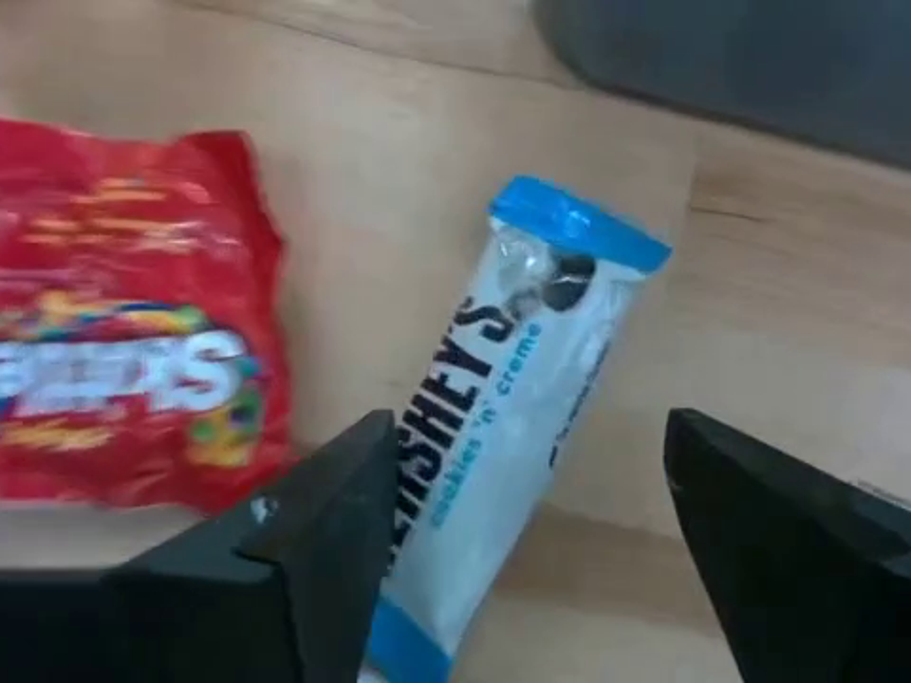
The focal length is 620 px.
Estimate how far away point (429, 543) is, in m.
0.10
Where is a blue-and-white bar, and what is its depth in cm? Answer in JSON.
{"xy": [522, 406], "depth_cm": 10.5}
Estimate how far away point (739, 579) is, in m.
0.08
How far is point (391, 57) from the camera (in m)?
0.13
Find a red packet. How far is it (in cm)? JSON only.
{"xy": [67, 361], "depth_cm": 11.3}
